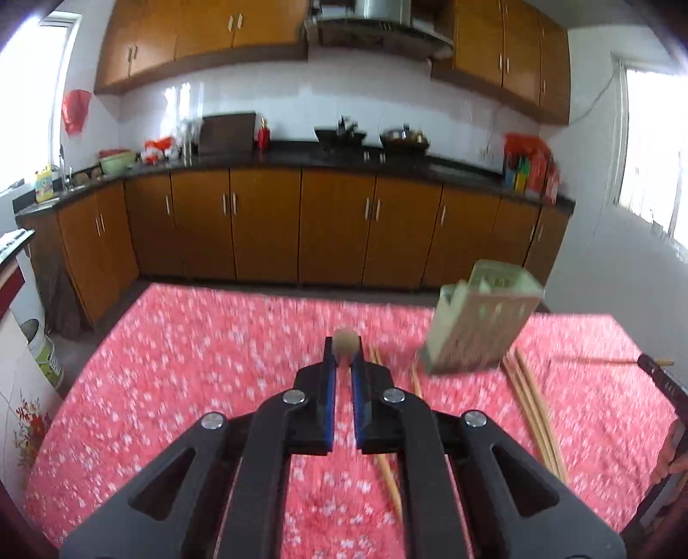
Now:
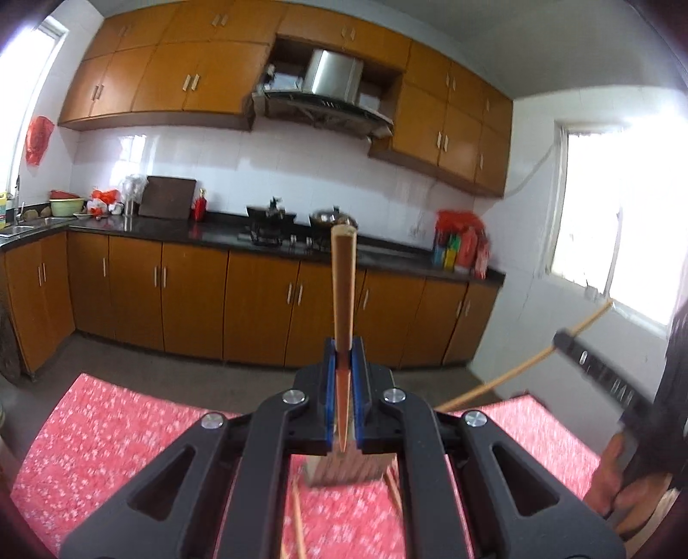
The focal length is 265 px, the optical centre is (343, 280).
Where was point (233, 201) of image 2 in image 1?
[297, 128]
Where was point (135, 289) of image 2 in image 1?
[203, 221]
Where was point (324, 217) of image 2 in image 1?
[395, 134]
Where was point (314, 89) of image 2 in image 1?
[367, 15]
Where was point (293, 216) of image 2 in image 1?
[363, 135]
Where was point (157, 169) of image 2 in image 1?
[211, 109]
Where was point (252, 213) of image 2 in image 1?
[321, 134]
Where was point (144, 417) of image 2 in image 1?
[231, 314]
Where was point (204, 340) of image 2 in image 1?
[278, 264]
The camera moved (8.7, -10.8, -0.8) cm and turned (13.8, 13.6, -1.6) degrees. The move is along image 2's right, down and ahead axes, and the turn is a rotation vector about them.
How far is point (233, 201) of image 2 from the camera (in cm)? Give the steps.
Same point in image 1: (297, 128)
Lens distortion: too large to triangulate
Depth ≈ 165.6 cm
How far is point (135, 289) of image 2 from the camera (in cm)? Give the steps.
Same point in image 1: (203, 221)
Lens distortion: too large to triangulate
Depth ≈ 112.4 cm
